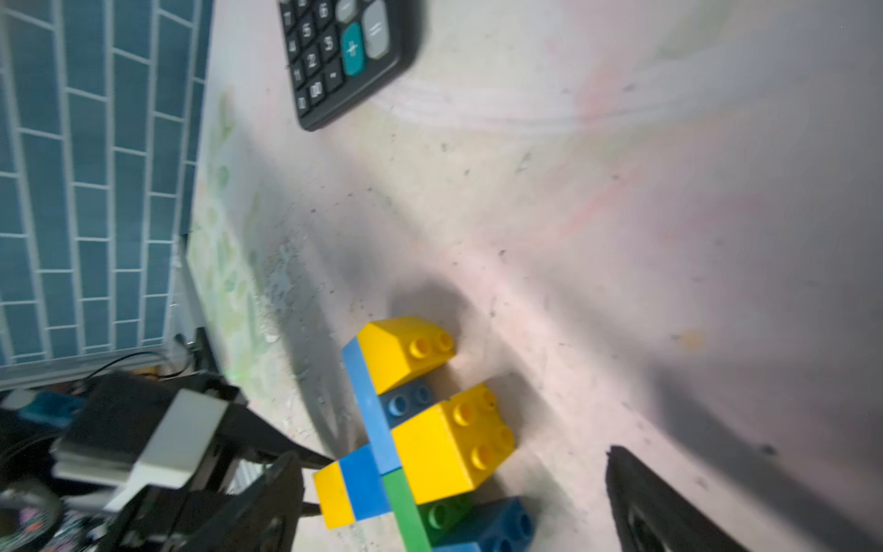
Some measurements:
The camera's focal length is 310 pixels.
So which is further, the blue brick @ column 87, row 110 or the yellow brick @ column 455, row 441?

That would be the blue brick.

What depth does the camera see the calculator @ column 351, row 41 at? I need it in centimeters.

The camera is 18.2 centimeters from the calculator @ column 351, row 41.

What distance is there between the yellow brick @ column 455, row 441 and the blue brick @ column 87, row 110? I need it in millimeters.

Best guess: 653 millimeters.

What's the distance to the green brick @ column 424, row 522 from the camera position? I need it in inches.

Depth: 5.3 inches.

